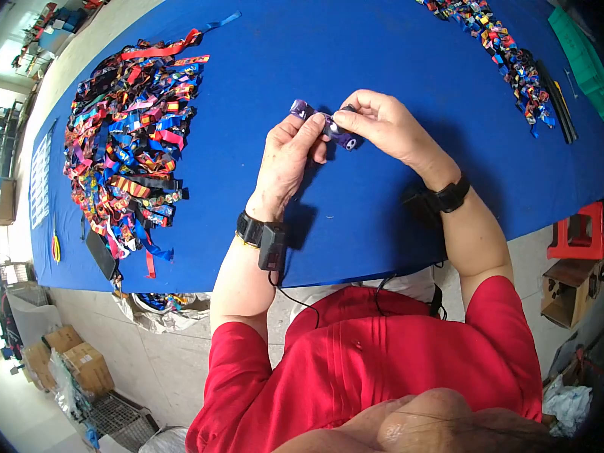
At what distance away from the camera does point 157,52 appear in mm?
384

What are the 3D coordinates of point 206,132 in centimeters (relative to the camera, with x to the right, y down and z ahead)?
(-18.3, -18.4, 39.7)

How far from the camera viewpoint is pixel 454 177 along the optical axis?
0.24 metres

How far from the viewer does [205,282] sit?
0.41m

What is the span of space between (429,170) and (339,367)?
0.25 meters

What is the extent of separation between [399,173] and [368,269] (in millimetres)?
165

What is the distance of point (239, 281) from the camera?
0.33m

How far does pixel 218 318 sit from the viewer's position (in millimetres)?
343

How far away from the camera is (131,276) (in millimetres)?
449

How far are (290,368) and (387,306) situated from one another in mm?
237

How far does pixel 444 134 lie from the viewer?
0.31 meters

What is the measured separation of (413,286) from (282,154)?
35.5cm

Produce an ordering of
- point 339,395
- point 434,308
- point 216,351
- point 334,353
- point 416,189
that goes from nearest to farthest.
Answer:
1. point 339,395
2. point 334,353
3. point 216,351
4. point 416,189
5. point 434,308

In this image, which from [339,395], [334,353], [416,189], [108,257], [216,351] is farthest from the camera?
[108,257]

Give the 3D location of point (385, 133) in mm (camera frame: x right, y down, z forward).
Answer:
(96, -104, 235)

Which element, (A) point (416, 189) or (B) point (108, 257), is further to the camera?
(B) point (108, 257)

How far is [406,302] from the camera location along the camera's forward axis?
0.41 meters

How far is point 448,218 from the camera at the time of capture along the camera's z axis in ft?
0.92

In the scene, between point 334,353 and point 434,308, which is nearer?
point 334,353

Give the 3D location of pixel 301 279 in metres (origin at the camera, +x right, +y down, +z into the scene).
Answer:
(0.000, 0.088, 0.380)

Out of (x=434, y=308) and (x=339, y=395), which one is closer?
(x=339, y=395)

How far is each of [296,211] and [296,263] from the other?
8.5 centimetres

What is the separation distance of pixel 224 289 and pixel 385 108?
13.38 inches
